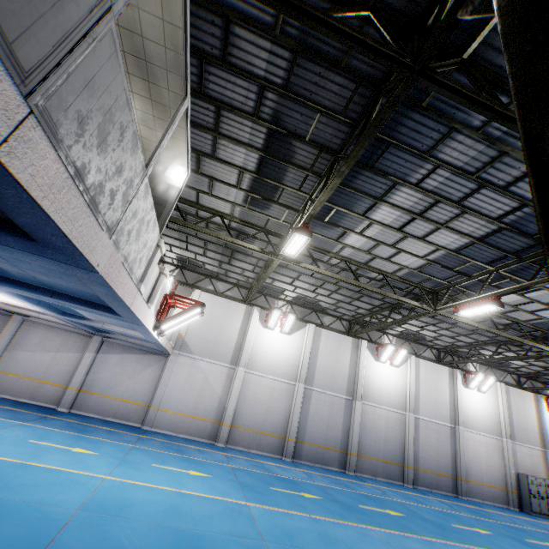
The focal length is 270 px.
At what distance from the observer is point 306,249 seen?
463 inches

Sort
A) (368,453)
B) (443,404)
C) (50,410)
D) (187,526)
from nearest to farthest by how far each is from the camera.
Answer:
1. (187,526)
2. (50,410)
3. (368,453)
4. (443,404)

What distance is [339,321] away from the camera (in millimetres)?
19531

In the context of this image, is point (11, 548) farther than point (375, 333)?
No

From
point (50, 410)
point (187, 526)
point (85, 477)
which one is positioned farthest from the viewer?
point (50, 410)

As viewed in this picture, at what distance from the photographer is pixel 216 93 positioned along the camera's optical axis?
6.71 m

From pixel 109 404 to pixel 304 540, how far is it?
1213 cm

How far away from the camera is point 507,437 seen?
19719mm

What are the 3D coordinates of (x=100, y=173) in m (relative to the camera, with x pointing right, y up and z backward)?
(-1.81, 1.05, -2.87)

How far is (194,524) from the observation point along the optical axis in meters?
6.13

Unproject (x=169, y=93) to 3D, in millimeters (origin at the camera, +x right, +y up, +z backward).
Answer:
(-1797, 3103, -4695)

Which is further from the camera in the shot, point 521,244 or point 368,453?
point 368,453

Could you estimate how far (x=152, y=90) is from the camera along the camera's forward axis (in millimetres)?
4727

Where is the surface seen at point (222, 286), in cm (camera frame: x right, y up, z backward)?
(-341, -82, -1806)

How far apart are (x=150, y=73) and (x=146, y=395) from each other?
15235 mm

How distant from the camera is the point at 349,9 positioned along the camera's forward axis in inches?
173

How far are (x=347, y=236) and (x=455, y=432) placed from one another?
1772cm

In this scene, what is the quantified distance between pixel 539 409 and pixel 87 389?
104 ft

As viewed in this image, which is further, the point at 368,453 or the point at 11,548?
the point at 368,453

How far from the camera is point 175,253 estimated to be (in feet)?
52.4

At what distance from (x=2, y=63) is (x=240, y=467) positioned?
13759mm

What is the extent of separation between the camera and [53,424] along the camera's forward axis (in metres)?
11.1

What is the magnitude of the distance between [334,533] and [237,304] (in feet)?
40.2
